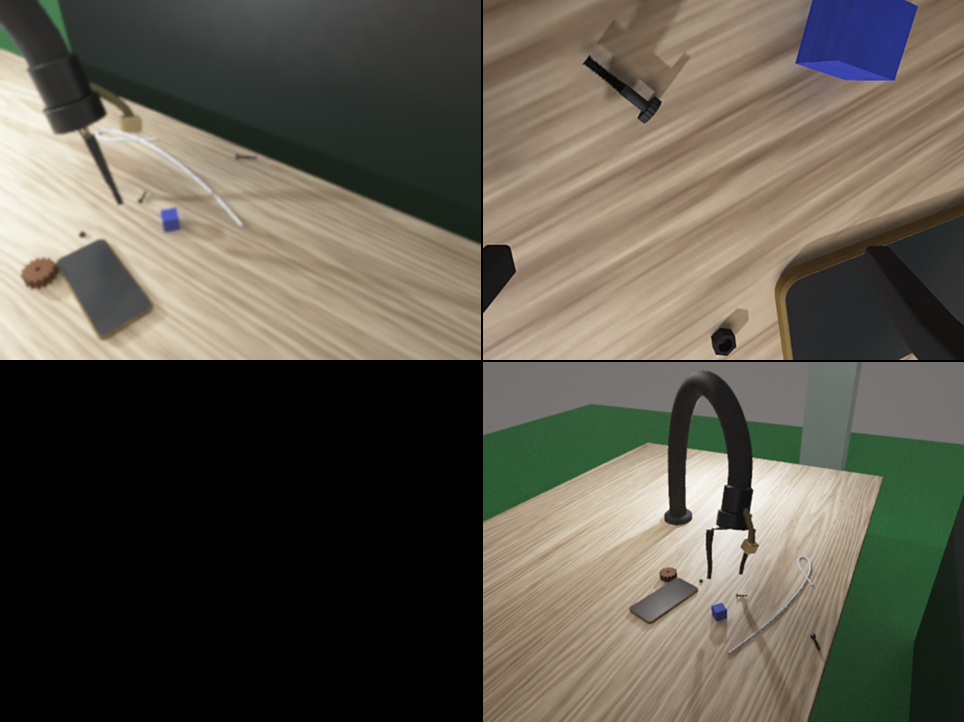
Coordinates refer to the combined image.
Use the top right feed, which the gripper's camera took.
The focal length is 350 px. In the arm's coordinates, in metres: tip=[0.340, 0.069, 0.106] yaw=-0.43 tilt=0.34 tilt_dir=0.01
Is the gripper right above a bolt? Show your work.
Bolt: at (626, 91)
Spot straight below the gripper: (661, 207)
Gap right in the picture ~ -0.012 m
Gap up in the picture ~ 0.043 m
Picture right, in the arm's axes = (cos(yaw), sin(yaw)) = (cos(-0.43), sin(-0.43)) = (0.909, -0.417)
Picture up, in the arm's axes = (-sin(yaw), cos(yaw)) = (0.417, 0.909)
Move = gap right * picture right + gap up * picture up = -0.012 * (0.909, -0.417) + 0.043 * (0.417, 0.909) = (0.007, 0.044) m
Target = tip + move = (0.340, 0.069) + (0.007, 0.044) = (0.347, 0.113) m
Distance to move = sqrt(0.007**2 + 0.044**2) = 0.045 m
Lined up (within 0.02 m)? 0.045 >= 0.02, so no
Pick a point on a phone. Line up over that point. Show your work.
Phone: at (849, 309)
Spot straight below the gripper: (661, 207)
Gap right in the picture ~ 0.087 m
Gap up in the picture ~ -0.057 m
Picture right, in the arm's axes = (cos(yaw), sin(yaw)) = (cos(-0.43), sin(-0.43)) = (0.909, -0.417)
Picture up, in the arm's axes = (-sin(yaw), cos(yaw)) = (0.417, 0.909)
Move = gap right * picture right + gap up * picture up = 0.087 * (0.909, -0.417) + (-0.057) * (0.417, 0.909) = (0.055, -0.088) m
Target = tip + move = (0.340, 0.069) + (0.055, -0.088) = (0.395, -0.019) m
Distance to move = sqrt(0.055**2 + (-0.088)**2) = 0.104 m
Lined up to begin with (within 0.02 m)? 0.104 >= 0.02, so no
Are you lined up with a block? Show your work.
Block: at (856, 33)
Spot straight below the gripper: (661, 207)
Gap right in the picture ~ 0.060 m
Gap up in the picture ~ 0.063 m
Picture right, in the arm's axes = (cos(yaw), sin(yaw)) = (cos(-0.43), sin(-0.43)) = (0.909, -0.417)
Picture up, in the arm's axes = (-sin(yaw), cos(yaw)) = (0.417, 0.909)
Move = gap right * picture right + gap up * picture up = 0.060 * (0.909, -0.417) + 0.063 * (0.417, 0.909) = (0.081, 0.032) m
Target = tip + move = (0.340, 0.069) + (0.081, 0.032) = (0.421, 0.101) m
Distance to move = sqrt(0.081**2 + 0.032**2) = 0.087 m
Lined up (within 0.02 m)? 0.087 >= 0.02, so no
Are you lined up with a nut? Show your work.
Nut: at (725, 346)
Spot straight below the gripper: (661, 207)
Gap right in the picture ~ 0.026 m
Gap up in the picture ~ -0.066 m
Picture right, in the arm's axes = (cos(yaw), sin(yaw)) = (cos(-0.43), sin(-0.43)) = (0.909, -0.417)
Picture up, in the arm's axes = (-sin(yaw), cos(yaw)) = (0.417, 0.909)
Move = gap right * picture right + gap up * picture up = 0.026 * (0.909, -0.417) + (-0.066) * (0.417, 0.909) = (-0.004, -0.071) m
Target = tip + move = (0.340, 0.069) + (-0.004, -0.071) = (0.336, -0.002) m
Distance to move = sqrt((-0.004)**2 + (-0.071)**2) = 0.071 m
Lined up (within 0.02 m)? 0.071 >= 0.02, so no
